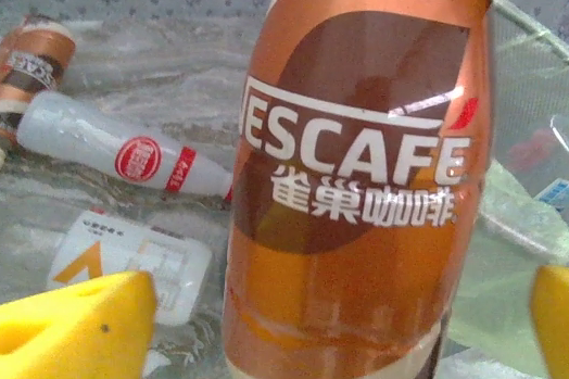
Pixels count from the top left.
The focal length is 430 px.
Q: A rangefinder aimed at the red label at (139, 156) accidentally measured the bottle at (366, 113) instead. Is the resulting reading for the red label at (139, 156) too low or too high?
A: Too low
Q: Which side of the red label at (139, 156) is the bottle at (366, 113) on, right or left?
A: Right
Q: If I poke the red label at (139, 156) on its right side, will it slide toward the centre of the photo?
A: No
